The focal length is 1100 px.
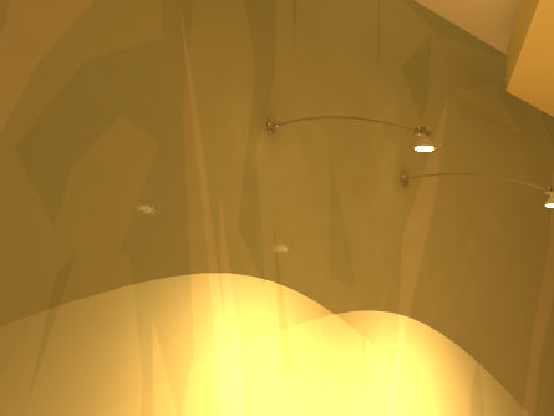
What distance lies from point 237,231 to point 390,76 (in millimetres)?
899

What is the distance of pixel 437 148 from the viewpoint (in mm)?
3689

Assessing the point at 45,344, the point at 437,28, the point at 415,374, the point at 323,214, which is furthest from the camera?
the point at 437,28

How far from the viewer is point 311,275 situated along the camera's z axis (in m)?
3.13

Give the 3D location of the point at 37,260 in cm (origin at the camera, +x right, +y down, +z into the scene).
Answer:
(-53, 12, 243)

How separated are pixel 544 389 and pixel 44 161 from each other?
225 centimetres

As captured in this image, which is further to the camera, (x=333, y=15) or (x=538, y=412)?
(x=538, y=412)

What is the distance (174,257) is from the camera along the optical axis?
2.74 m

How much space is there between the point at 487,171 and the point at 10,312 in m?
2.05

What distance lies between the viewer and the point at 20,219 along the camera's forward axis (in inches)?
94.9

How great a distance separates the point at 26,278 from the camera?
240cm

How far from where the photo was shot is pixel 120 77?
8.84 feet

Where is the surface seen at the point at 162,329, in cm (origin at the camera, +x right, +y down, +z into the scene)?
(-28, 30, 268)

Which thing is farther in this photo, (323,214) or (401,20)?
(401,20)

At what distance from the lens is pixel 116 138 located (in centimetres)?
266

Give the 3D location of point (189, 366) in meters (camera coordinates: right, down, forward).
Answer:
(-0.22, 0.40, 2.73)

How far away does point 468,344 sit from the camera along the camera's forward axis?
3.68 m

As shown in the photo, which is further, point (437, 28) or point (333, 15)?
point (437, 28)

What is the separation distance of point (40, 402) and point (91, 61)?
0.82 meters

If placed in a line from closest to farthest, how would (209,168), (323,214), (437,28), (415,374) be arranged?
(209,168)
(323,214)
(415,374)
(437,28)

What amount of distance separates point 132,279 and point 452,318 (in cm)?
137

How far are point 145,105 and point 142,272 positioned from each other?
0.42 meters

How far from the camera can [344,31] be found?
11.1ft
